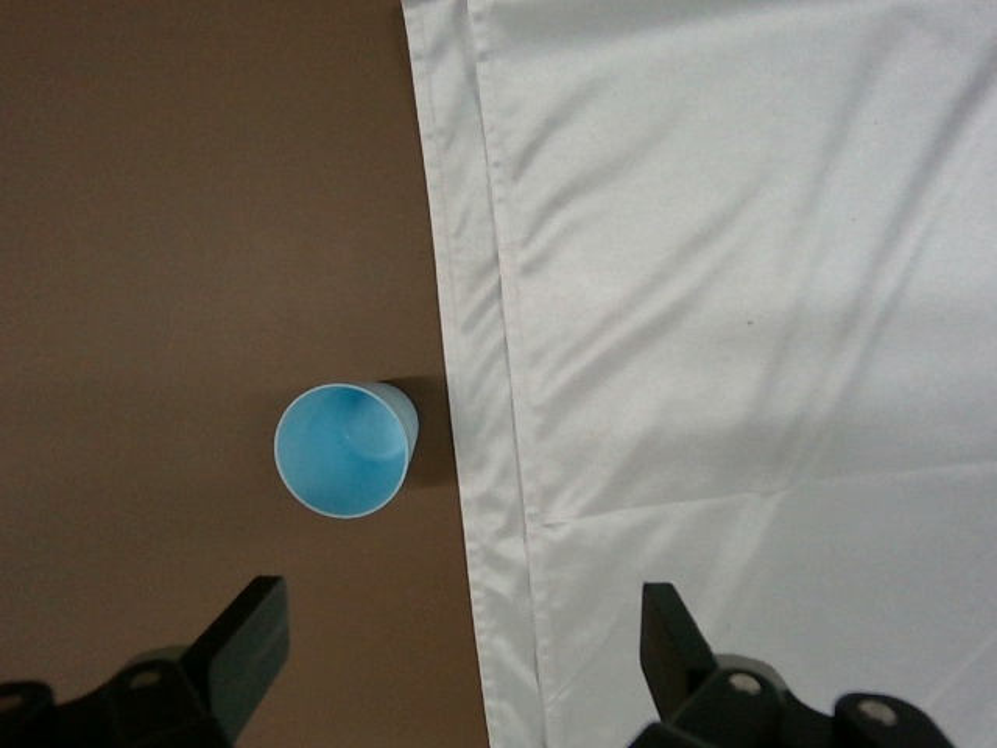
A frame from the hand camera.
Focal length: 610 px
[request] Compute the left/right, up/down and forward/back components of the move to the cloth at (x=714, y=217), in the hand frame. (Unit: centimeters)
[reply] right 14.5, then up 14.7, then forward 23.7
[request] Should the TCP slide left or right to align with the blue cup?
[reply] left
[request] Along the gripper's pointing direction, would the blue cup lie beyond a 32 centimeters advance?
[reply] no
